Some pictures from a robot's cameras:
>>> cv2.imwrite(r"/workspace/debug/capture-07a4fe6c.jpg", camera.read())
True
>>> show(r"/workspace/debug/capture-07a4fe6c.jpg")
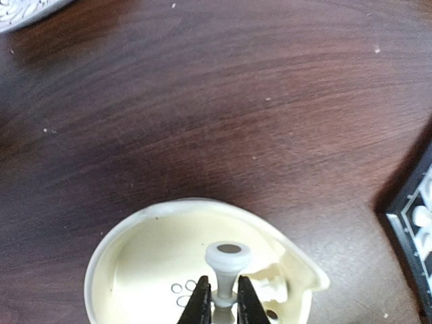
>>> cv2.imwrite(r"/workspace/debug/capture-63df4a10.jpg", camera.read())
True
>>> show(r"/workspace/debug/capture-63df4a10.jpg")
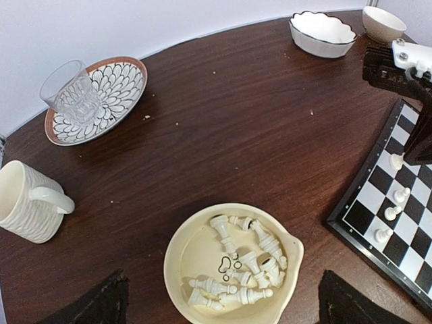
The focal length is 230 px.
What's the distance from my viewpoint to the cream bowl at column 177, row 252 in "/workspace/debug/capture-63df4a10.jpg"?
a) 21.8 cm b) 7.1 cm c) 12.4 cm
a
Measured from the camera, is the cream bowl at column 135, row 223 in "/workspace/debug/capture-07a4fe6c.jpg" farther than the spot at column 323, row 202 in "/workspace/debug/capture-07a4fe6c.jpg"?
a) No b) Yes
a
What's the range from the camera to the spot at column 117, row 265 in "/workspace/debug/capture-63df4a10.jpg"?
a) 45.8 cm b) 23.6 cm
b
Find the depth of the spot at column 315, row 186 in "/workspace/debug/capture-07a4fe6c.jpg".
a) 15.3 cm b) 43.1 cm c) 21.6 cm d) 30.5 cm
a
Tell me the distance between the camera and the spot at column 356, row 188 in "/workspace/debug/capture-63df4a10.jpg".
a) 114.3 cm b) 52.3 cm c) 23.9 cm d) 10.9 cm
c
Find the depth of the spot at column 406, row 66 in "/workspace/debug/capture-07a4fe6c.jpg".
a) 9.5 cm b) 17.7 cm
b
